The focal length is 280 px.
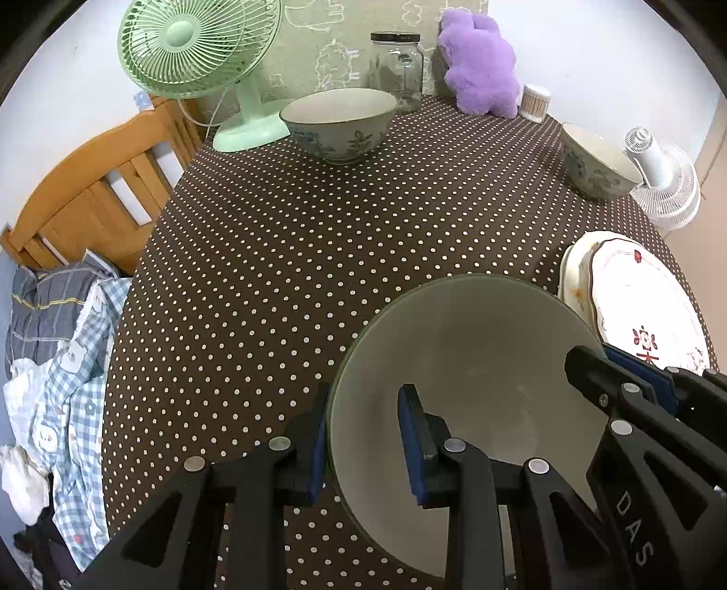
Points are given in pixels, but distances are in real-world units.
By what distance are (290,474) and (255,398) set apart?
11.4cm

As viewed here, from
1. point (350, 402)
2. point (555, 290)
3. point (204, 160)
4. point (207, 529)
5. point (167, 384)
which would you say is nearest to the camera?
point (207, 529)

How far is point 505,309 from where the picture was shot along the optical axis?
11.9 cm

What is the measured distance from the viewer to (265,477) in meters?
0.057

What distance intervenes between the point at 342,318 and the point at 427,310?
83mm

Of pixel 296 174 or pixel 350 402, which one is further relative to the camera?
pixel 296 174

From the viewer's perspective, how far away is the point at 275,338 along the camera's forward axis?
0.186m

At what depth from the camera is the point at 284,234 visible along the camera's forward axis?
0.239 meters

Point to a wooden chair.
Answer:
(100, 189)

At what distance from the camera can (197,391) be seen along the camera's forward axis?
0.167 meters

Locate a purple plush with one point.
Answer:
(482, 65)

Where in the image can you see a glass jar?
(399, 70)

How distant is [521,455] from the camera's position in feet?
0.374

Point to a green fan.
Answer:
[196, 47]

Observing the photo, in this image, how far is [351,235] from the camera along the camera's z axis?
0.232 m

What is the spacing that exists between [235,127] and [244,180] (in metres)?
0.156

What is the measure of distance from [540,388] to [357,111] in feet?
1.092

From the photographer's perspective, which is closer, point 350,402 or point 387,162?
point 350,402

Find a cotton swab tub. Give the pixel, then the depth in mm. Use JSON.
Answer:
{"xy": [535, 104], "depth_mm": 366}

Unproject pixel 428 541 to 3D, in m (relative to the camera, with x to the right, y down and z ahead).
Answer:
(0.025, 0.091, 0.073)

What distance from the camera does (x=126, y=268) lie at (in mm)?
654

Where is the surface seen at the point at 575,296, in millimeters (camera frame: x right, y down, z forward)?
(134, -2, 143)

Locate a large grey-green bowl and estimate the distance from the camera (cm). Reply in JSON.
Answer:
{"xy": [459, 360], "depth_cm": 12.9}
